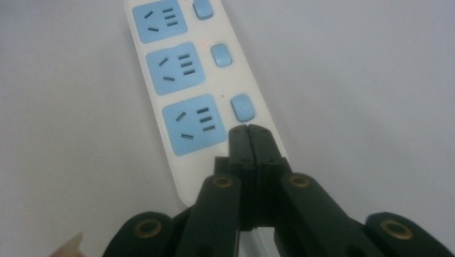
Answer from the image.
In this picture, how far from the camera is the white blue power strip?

157 mm.

